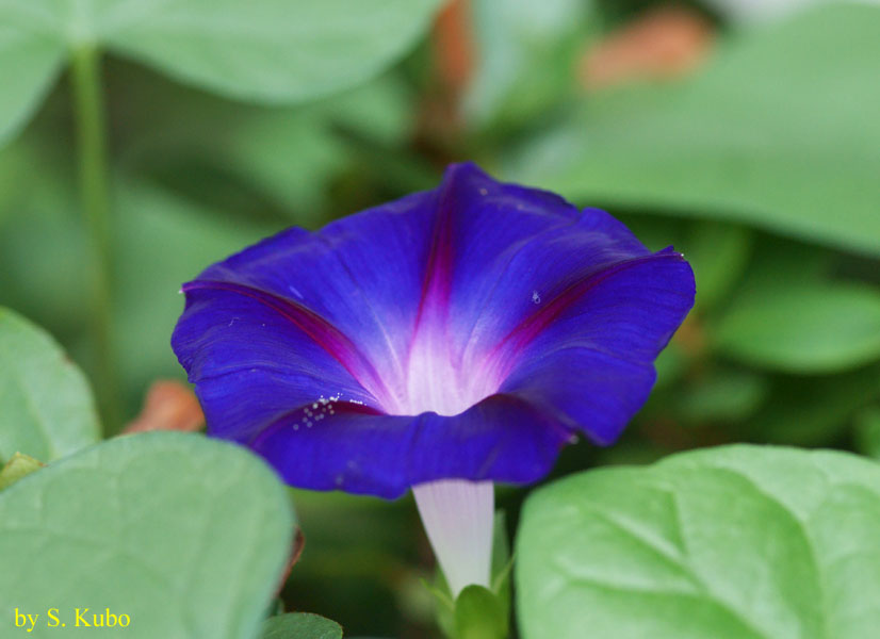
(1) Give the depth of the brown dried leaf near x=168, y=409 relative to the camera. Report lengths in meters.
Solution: The z-distance from the camera to the brown dried leaf near x=168, y=409 is 0.218 meters.
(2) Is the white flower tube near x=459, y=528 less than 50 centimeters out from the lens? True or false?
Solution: true
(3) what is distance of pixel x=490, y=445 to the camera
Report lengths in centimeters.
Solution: From the viewpoint of this photo, pixel x=490, y=445 is 16.8 centimeters away.
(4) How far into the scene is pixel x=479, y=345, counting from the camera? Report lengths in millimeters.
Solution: The distance from the camera to pixel x=479, y=345 is 206 millimeters.
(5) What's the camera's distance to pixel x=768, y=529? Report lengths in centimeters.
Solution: From the viewpoint of this photo, pixel x=768, y=529 is 17.5 centimeters away.
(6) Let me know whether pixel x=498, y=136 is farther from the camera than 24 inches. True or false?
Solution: false
